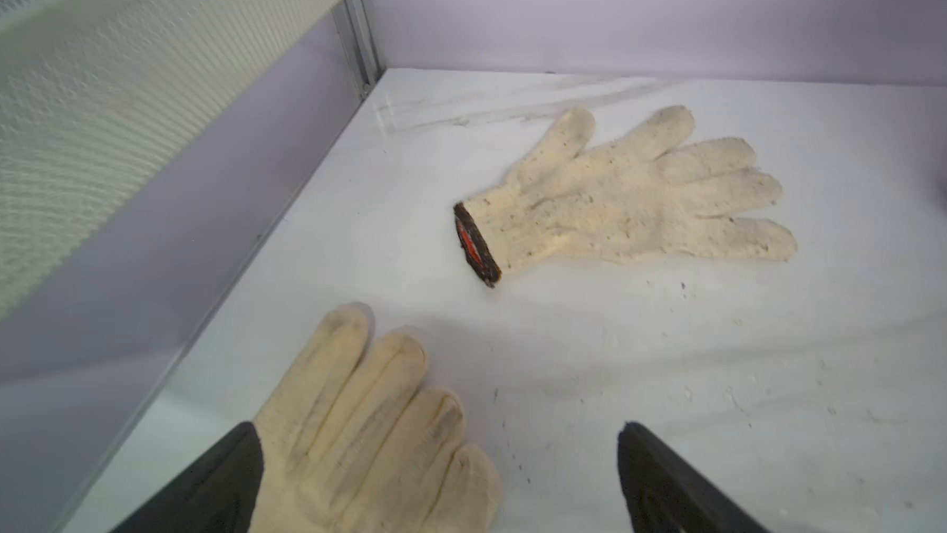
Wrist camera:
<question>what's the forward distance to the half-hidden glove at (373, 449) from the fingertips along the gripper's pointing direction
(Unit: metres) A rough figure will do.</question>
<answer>0.05 metres</answer>
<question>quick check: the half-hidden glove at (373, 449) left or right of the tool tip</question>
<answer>left</answer>
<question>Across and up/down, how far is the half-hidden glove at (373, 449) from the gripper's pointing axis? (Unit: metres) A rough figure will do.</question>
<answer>0.04 metres to the left / 0.08 metres down</answer>
